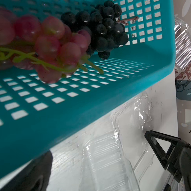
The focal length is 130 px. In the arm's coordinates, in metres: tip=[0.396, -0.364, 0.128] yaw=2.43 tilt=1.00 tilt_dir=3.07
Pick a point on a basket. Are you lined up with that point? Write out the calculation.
Basket: at (111, 95)
Where the gripper would land if it went straight down: (48, 127)
Offset right in the image ≈ -0.003 m
Offset up in the image ≈ 0.040 m
Image right, in the arm's axes = (cos(yaw), sin(yaw)) = (cos(2.43), sin(2.43)) = (-0.757, 0.653)
Image up, in the arm's axes = (-sin(yaw), cos(yaw)) = (-0.653, -0.757)
Move = offset right × image right + offset up × image up = -0.003 × (-0.757, 0.653) + 0.040 × (-0.653, -0.757) = (-0.024, -0.032) m
New position = tip + move = (0.396, -0.364) + (-0.024, -0.032) = (0.372, -0.396) m
Distance to move = √((-0.024)² + (-0.032)²) = 0.040 m
Lined up (within 0.02 m)? 0.040 ≥ 0.02, so no
